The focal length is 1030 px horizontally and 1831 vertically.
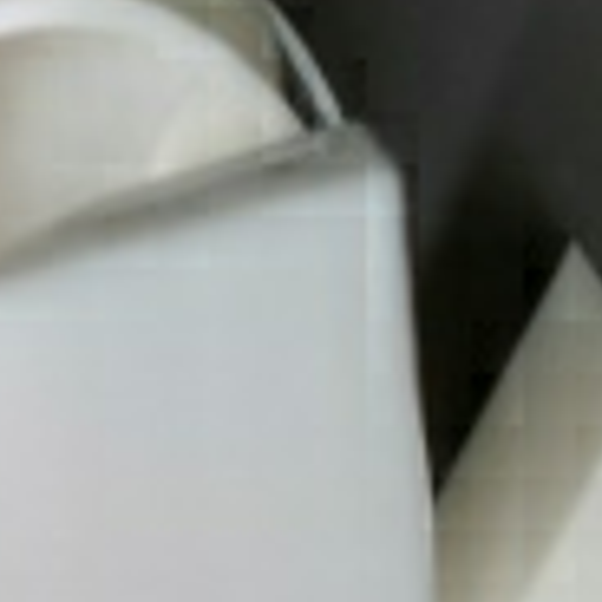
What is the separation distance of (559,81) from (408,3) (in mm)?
26

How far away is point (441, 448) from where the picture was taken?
18.5 cm

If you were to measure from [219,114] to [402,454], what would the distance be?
8.4 centimetres

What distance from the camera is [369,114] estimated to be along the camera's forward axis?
0.558 feet

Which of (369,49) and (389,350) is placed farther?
(369,49)

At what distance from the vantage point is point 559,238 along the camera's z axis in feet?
0.586

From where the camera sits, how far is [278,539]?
7.1cm

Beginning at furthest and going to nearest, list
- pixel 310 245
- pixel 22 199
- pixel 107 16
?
pixel 22 199 > pixel 107 16 > pixel 310 245

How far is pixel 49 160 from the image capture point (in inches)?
6.17

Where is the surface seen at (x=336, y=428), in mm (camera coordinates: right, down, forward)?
(2, 5, 70)

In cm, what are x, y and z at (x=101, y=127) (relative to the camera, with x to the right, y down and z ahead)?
(-3.1, -1.5, 15.6)

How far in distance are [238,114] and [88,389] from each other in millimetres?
74

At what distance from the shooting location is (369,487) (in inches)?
2.78

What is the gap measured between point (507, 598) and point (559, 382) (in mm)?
22

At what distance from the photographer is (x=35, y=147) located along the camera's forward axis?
15.6 cm

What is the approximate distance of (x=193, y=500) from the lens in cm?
7.0

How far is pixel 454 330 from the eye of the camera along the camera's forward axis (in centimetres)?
18.0

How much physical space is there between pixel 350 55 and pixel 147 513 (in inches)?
4.10

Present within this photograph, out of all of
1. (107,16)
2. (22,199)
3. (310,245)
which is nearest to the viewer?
(310,245)

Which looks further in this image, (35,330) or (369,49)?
(369,49)

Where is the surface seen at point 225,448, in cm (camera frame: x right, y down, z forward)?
(-0.5, 0.6, 7.0)

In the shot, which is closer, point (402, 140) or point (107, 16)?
point (107, 16)
